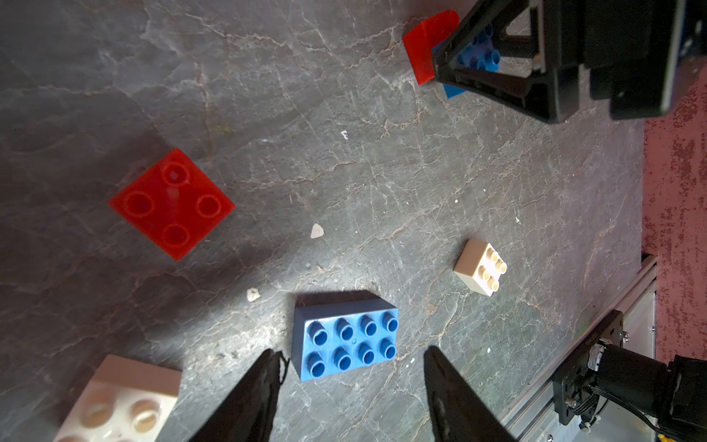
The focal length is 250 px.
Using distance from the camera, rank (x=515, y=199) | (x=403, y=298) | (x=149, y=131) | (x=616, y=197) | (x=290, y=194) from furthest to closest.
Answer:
(x=616, y=197) > (x=515, y=199) > (x=403, y=298) > (x=290, y=194) > (x=149, y=131)

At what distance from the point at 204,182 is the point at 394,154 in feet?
0.395

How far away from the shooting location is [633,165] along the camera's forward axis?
1.338 feet

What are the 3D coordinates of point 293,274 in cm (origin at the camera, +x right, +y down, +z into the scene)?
(-3.4, 3.0, 14.7)

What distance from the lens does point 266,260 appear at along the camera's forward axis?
13.9 cm

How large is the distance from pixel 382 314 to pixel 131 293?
0.423ft

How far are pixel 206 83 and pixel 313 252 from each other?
99 millimetres

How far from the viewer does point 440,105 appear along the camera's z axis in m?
0.194

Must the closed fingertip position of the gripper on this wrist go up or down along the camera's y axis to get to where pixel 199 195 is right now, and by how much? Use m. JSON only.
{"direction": "up", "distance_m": 0.060}

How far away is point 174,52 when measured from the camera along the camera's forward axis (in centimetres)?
11.3

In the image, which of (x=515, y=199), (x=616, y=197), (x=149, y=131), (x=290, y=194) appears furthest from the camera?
(x=616, y=197)

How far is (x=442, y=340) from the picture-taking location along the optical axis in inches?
8.40

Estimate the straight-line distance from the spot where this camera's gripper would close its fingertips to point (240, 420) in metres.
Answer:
0.042

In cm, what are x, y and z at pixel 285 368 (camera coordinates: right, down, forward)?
(-3.9, 8.3, 14.8)

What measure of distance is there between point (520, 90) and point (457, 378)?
4.77 inches

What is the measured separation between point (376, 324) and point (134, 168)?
14.2 centimetres

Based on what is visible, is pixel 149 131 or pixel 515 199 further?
pixel 515 199

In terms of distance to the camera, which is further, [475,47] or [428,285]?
[428,285]

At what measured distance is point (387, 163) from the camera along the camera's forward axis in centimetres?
17.4

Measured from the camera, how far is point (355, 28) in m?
0.156

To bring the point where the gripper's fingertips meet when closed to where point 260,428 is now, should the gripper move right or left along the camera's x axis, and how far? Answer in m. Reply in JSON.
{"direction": "left", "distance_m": 0.029}

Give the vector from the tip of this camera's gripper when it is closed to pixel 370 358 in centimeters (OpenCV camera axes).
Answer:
(1.1, 2.8, 5.5)

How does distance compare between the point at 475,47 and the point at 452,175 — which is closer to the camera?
the point at 475,47

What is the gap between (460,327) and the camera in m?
0.224

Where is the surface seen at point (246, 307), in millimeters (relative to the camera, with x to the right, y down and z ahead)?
(-57, 44, 135)

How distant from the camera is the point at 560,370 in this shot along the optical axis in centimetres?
31.6

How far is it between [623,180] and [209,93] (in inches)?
22.38
